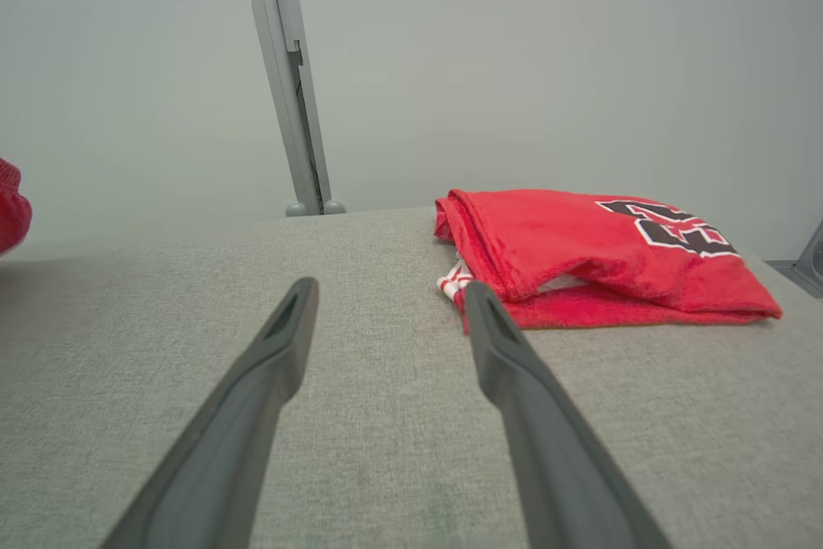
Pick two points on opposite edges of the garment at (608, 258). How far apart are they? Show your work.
Real size ≈ 19.1 cm
Opposite edges: (462, 258), (741, 258)
Size in the image = 741 - 462 = 279 px
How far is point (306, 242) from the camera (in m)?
0.338
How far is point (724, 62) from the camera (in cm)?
54.0
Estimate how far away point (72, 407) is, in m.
0.199
